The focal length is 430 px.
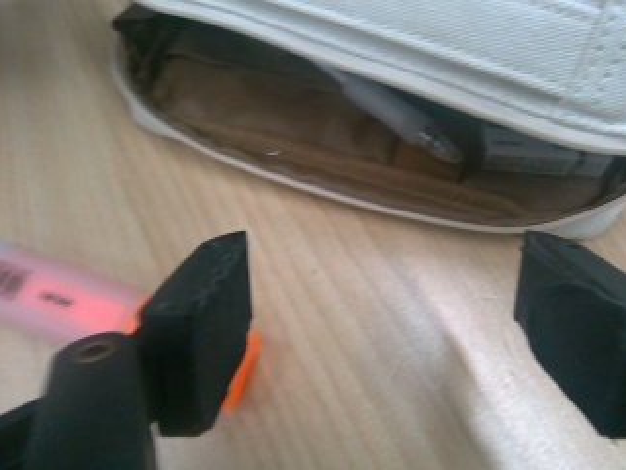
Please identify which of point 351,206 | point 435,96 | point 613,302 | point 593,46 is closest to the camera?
point 613,302

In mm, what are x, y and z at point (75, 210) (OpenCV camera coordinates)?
(-96, -10, 179)

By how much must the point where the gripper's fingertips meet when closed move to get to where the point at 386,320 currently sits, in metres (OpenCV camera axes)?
(0.007, 0.021, 0.033)

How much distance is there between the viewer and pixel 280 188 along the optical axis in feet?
0.57

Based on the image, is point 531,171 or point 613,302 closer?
point 613,302

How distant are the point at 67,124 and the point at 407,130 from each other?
0.15 meters

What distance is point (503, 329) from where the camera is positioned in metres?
0.14

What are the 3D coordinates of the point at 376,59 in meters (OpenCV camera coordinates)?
(0.019, -0.051, 0.123)

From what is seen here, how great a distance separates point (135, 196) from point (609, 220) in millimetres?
182

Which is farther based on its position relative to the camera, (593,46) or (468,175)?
(468,175)

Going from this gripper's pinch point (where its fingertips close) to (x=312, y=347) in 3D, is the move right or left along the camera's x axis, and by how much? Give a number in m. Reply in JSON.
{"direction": "left", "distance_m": 0.018}

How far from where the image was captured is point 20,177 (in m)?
0.19

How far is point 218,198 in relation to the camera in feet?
0.57

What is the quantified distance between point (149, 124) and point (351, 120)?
0.09 meters

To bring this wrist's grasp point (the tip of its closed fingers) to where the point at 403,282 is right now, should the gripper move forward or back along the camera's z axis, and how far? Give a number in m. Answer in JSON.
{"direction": "forward", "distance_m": 0.038}

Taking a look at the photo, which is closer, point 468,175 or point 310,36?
point 310,36

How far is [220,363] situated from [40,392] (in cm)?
10.6

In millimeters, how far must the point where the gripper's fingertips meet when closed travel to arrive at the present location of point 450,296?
47

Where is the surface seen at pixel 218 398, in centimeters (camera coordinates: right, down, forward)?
(-1.7, 2.9, 7.6)

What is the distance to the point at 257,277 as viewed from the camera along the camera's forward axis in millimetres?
157

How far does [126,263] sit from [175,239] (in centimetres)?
2.0

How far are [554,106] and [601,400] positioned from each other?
0.253 ft

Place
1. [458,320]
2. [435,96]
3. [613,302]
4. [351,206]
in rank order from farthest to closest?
[351,206] > [458,320] > [435,96] > [613,302]

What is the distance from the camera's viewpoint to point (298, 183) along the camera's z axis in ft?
0.54

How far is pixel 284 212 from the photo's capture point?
6.59 inches

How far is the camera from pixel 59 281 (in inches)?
5.83

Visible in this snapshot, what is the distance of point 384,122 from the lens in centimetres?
16.1
